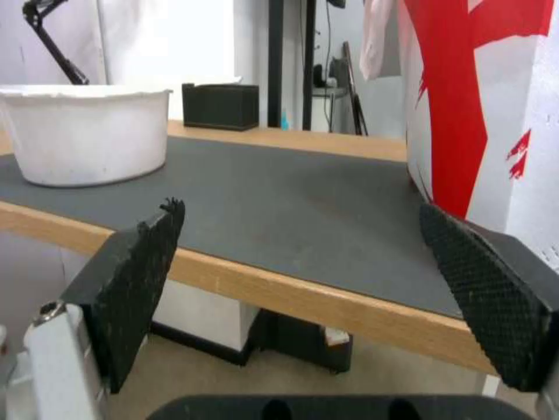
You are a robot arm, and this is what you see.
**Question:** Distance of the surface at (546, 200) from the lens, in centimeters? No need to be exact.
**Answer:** 18

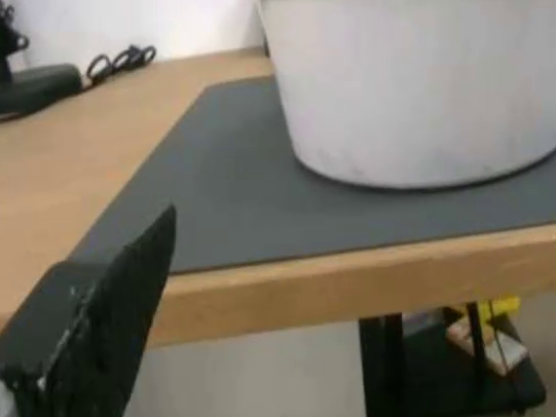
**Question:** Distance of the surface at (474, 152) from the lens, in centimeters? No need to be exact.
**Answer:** 27

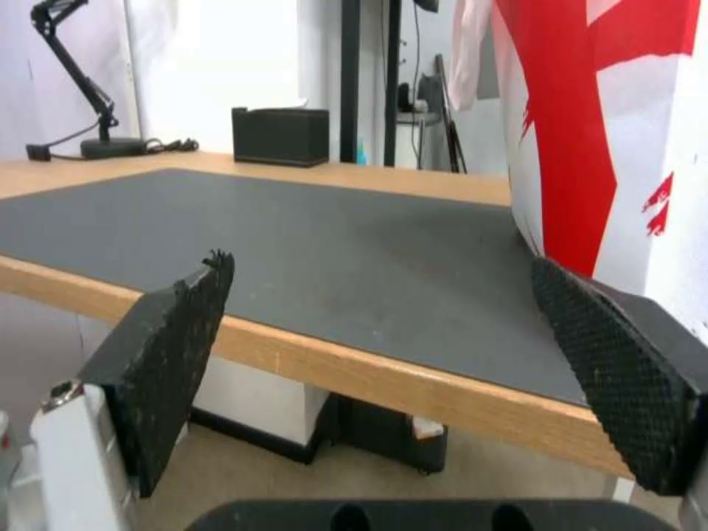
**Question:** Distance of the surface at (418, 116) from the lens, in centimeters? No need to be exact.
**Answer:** 191

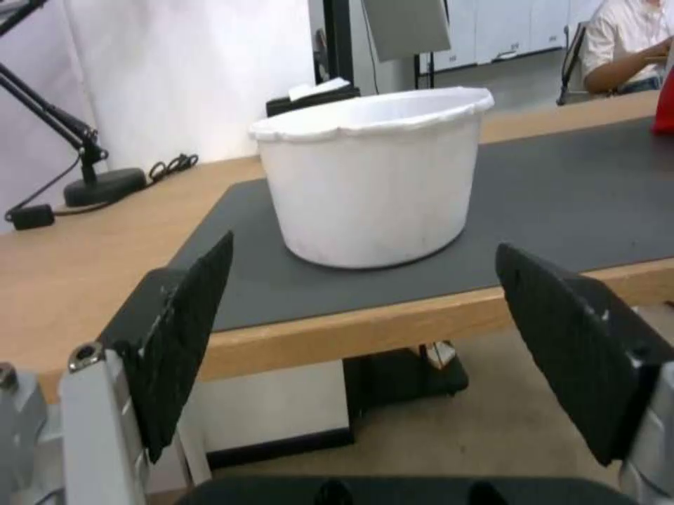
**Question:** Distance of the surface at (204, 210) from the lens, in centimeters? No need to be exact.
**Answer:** 53

